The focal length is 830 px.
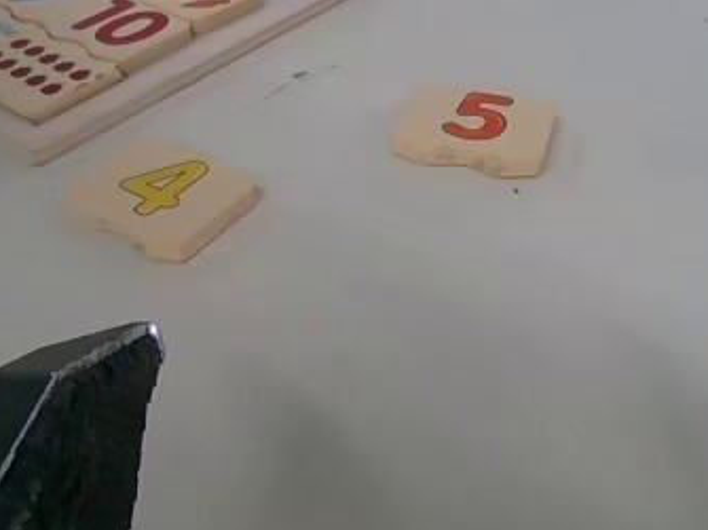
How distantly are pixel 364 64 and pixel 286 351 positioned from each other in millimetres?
107

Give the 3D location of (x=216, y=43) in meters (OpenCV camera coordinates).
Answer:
(-0.039, -0.062, 0.225)

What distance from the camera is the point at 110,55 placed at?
21.6cm

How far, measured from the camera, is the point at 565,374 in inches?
5.32

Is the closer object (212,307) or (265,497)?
(265,497)

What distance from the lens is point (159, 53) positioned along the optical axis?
0.730ft

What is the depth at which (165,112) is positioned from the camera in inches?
8.07

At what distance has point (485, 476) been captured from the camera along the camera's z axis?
12.2 centimetres

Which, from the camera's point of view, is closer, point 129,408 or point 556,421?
point 129,408

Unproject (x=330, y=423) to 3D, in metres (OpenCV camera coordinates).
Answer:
(-0.004, 0.025, 0.130)

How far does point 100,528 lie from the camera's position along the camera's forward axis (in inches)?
3.13

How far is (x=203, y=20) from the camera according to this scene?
0.760ft

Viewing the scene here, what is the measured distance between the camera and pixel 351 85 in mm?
213

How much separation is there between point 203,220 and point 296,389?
0.049m

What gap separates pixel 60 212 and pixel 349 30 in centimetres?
10.4

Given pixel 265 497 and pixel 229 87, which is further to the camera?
pixel 229 87

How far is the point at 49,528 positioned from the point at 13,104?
0.156m

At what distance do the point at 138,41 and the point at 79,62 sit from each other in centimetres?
1.8

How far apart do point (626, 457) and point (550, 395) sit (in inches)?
0.64

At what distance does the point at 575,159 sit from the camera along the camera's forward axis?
0.608ft

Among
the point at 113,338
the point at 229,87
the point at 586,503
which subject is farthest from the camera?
the point at 229,87

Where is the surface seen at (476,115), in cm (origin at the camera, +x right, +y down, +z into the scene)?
(2.9, -3.7, 19.7)

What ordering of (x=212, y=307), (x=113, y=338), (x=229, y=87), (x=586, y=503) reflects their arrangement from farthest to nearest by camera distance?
(x=229, y=87), (x=212, y=307), (x=586, y=503), (x=113, y=338)
